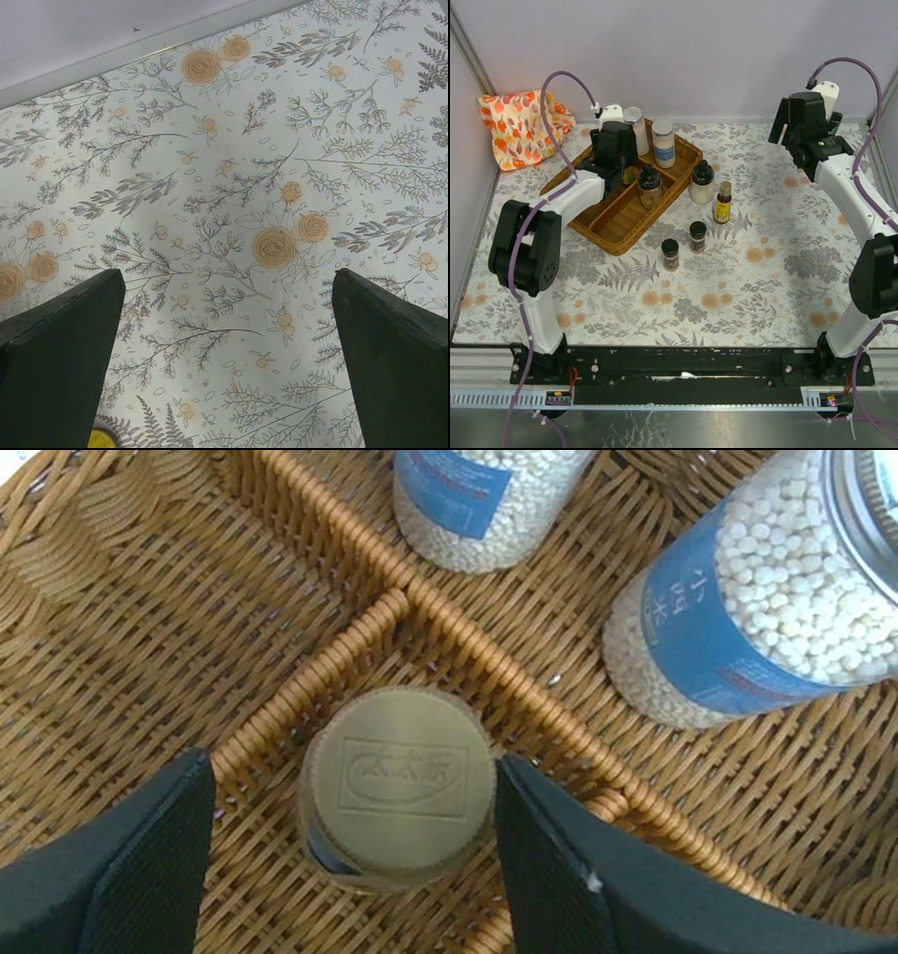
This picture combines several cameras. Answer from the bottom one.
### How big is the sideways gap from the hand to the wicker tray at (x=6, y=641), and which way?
left: 11.9 cm

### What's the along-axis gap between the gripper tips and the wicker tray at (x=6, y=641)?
9.6 cm

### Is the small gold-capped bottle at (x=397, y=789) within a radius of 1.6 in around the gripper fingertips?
yes

